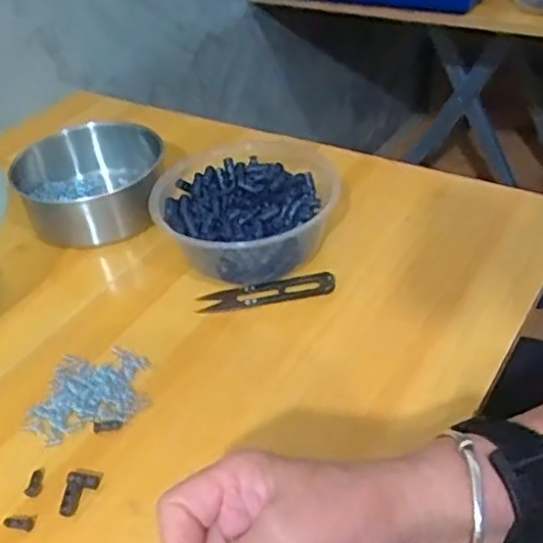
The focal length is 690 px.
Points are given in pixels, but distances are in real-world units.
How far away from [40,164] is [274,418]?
1.010 feet

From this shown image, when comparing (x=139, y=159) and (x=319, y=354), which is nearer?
(x=319, y=354)

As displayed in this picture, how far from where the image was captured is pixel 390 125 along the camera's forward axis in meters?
1.208

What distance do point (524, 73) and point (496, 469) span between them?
3.198 feet

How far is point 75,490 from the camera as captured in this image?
384 mm

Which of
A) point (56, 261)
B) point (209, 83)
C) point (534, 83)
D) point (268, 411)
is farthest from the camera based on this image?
point (534, 83)

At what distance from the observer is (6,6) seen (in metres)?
0.686

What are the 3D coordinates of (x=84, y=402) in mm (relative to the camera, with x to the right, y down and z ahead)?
(-119, 84, 433)

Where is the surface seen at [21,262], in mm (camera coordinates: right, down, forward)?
(-205, -7, 565)

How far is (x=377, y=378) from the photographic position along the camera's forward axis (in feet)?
1.417

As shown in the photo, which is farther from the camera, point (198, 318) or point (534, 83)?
point (534, 83)

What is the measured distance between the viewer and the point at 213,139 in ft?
2.204

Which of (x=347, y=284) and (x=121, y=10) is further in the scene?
(x=121, y=10)

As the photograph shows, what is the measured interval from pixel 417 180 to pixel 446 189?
2.5 cm

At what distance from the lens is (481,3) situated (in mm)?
783

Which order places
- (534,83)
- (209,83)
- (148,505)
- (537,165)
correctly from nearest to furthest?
1. (148,505)
2. (209,83)
3. (534,83)
4. (537,165)

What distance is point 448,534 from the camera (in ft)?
0.912

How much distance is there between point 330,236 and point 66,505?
27.1cm

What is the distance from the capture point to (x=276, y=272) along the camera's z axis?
19.65 inches

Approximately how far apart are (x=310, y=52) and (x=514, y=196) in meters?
0.599

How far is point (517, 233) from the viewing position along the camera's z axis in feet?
1.732

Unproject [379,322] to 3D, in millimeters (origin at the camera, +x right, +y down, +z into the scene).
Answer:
(75, 36, 471)

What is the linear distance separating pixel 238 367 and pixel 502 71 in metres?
0.890
